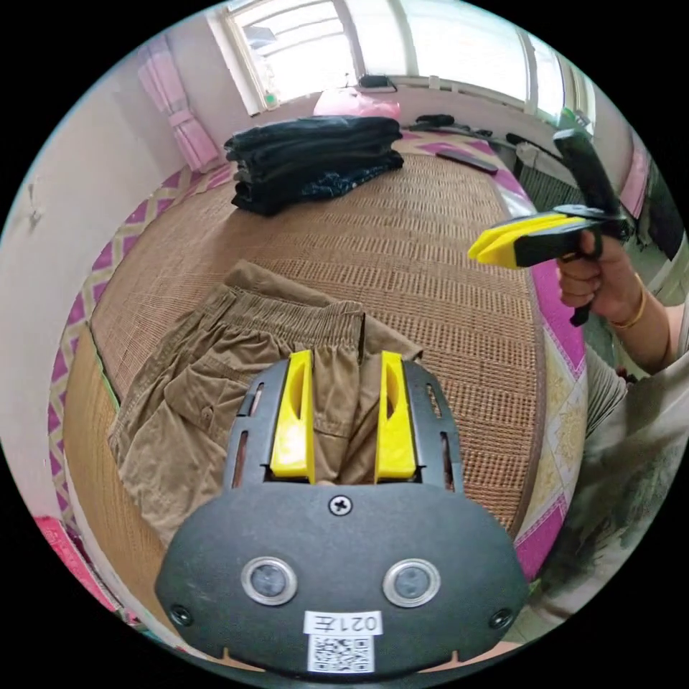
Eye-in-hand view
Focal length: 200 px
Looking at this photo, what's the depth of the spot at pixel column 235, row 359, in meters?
0.520 meters

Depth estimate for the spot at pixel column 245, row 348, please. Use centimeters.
52.6 centimeters

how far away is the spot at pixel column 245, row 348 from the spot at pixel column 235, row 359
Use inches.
1.7 inches

